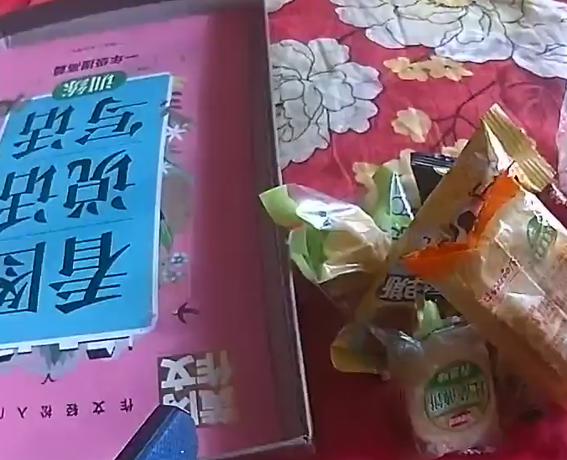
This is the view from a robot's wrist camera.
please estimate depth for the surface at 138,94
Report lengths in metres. 0.310m
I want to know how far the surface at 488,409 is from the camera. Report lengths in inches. 6.5in
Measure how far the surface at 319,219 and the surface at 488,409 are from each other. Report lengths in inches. 3.7in
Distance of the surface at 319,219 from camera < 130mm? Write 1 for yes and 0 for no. 0
